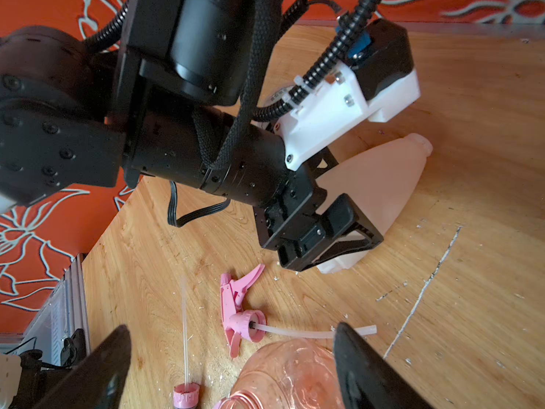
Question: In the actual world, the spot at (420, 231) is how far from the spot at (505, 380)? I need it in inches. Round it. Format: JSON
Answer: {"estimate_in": 4}

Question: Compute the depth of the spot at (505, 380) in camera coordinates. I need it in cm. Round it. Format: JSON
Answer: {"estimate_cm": 21}

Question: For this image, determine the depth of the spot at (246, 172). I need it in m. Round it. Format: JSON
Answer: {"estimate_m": 0.16}

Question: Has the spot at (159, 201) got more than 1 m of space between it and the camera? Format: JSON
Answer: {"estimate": false}

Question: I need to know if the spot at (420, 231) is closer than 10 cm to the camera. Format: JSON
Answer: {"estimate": false}

